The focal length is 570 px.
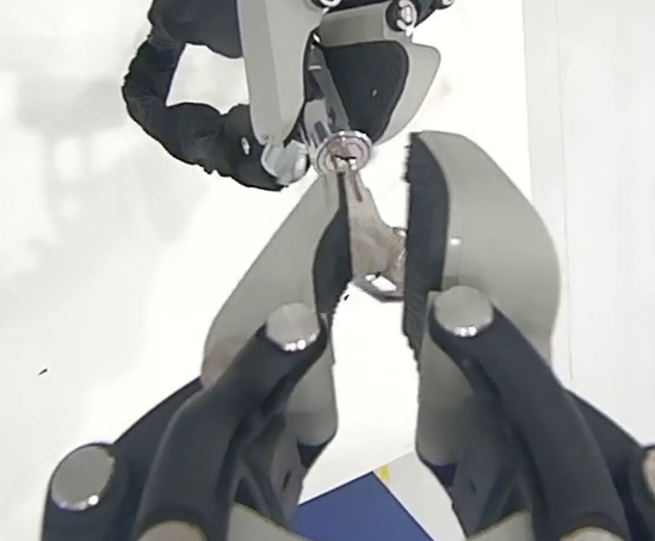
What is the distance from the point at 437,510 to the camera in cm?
153.6

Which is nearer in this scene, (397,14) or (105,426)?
(397,14)

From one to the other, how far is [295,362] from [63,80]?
1.371 ft

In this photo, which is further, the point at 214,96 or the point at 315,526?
the point at 315,526

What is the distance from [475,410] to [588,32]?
1.575 meters

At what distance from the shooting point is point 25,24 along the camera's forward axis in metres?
0.404

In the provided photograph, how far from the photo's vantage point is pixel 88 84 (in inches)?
16.95

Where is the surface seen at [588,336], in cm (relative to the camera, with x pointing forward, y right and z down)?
(162.3, 74.5, 20.1)

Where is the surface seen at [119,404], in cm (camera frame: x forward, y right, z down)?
(50.8, -17.1, 10.7)

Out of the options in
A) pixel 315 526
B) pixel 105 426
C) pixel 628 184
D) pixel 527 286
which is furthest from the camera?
pixel 628 184

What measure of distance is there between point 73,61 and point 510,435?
1.457 ft

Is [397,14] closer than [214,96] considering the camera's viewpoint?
Yes

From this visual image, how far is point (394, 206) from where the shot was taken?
0.521 meters

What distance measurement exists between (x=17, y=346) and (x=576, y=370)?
1.520m

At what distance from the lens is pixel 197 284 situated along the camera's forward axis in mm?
507

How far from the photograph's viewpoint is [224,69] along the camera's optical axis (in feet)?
1.524

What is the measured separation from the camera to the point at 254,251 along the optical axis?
518mm

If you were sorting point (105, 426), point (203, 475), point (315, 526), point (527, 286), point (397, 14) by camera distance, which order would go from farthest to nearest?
1. point (315, 526)
2. point (105, 426)
3. point (397, 14)
4. point (527, 286)
5. point (203, 475)

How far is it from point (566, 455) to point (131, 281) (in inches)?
17.91

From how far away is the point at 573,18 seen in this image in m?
1.332

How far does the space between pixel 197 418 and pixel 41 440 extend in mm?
472

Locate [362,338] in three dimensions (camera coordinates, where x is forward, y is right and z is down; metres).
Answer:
(0.585, 0.030, 0.068)

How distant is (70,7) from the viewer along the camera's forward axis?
41.1cm
